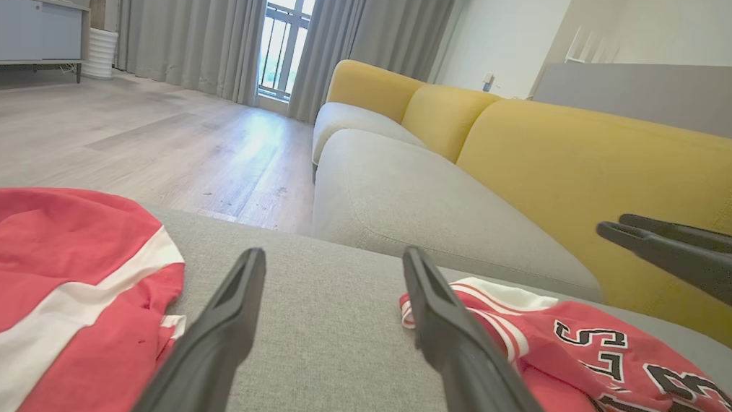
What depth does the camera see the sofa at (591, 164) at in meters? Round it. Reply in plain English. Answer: Its depth is about 0.9 metres.
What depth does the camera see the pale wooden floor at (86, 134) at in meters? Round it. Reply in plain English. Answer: Its depth is about 1.5 metres.
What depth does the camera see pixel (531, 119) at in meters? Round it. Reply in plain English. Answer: Its depth is about 1.3 metres.
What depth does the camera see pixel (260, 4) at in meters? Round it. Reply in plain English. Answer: Its depth is about 3.2 metres.
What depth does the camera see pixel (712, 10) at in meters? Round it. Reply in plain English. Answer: Its depth is about 1.4 metres.
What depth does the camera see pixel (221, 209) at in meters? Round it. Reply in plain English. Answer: Its depth is about 1.2 metres.
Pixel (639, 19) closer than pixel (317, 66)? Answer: yes
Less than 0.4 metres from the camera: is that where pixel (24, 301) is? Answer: yes
